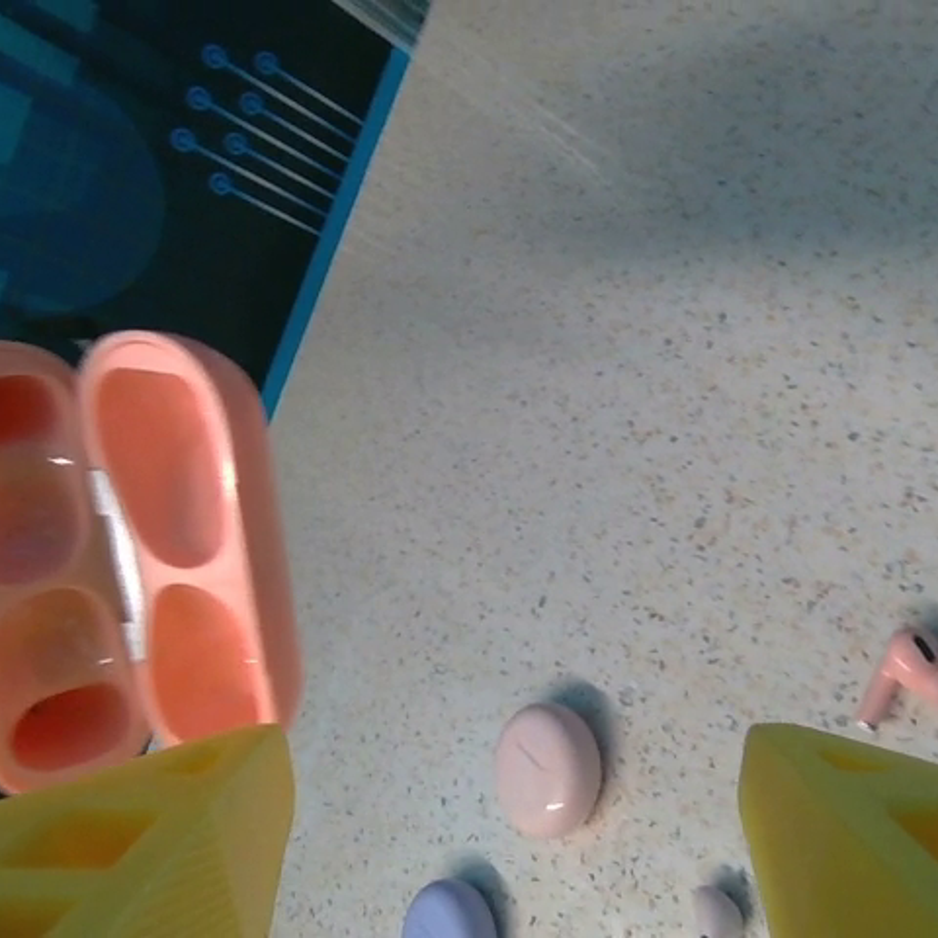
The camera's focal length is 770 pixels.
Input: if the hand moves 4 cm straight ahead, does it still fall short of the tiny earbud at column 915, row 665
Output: Yes.
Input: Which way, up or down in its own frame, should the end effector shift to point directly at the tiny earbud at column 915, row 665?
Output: down
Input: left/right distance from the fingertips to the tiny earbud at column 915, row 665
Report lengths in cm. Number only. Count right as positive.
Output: +10.9
